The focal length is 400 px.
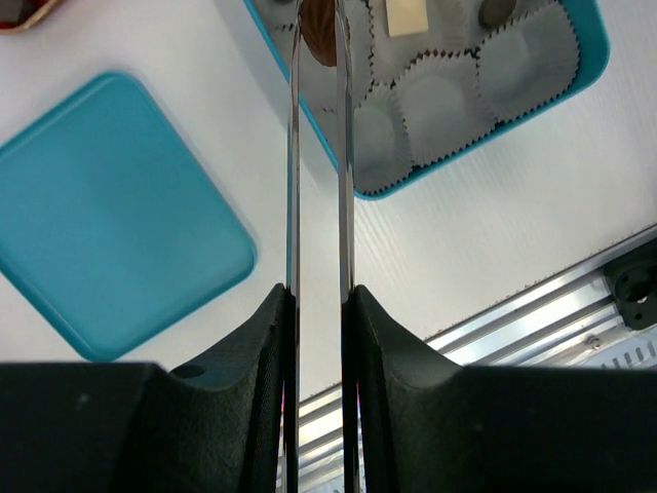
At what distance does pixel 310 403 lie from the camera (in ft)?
1.24

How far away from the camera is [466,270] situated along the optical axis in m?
0.34

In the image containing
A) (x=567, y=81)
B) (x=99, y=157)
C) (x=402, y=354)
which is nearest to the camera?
(x=402, y=354)

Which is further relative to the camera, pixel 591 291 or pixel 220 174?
pixel 591 291

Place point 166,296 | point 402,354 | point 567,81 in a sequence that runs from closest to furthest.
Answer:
point 402,354 < point 567,81 < point 166,296

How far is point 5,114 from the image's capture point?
30.1cm

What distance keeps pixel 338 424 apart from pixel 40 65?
386 mm

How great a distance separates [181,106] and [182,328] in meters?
0.18

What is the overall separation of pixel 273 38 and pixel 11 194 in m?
0.24

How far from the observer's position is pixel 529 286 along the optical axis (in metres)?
0.35

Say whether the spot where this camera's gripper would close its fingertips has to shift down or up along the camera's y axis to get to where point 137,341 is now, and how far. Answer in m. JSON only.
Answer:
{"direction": "down", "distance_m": 0.064}

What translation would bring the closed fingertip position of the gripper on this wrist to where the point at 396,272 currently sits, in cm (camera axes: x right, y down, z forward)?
(6.1, 0.2, 19.4)

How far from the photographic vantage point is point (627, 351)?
1.202 feet

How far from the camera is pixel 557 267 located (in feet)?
1.13

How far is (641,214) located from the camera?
33.2 centimetres

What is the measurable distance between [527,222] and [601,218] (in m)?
0.06

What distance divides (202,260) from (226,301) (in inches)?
1.62

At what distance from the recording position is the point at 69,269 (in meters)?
0.34

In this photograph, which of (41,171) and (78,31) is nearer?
(78,31)

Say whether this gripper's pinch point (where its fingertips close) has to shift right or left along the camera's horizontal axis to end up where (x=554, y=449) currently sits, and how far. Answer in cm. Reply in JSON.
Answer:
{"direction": "right", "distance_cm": 2.1}

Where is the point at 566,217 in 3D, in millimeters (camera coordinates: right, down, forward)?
(197, -26, 332)

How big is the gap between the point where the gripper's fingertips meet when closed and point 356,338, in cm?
5.1

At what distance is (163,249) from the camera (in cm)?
33.2

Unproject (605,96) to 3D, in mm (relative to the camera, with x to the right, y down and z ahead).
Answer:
(212, -117, 306)

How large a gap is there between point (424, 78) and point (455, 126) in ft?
0.14

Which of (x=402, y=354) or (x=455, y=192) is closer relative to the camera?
(x=402, y=354)

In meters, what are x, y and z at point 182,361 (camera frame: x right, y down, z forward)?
(-0.133, 0.101, 0.362)
